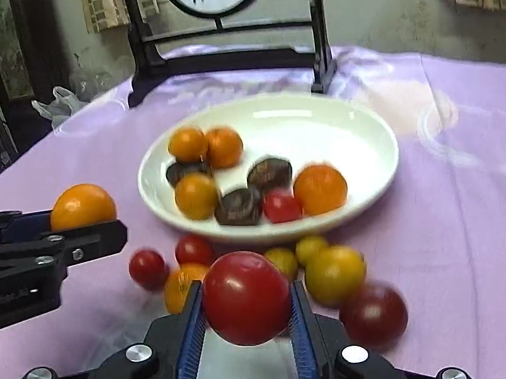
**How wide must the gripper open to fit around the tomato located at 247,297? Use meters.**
Roughly 0.029 m

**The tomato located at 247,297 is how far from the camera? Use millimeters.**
Roughly 102 mm

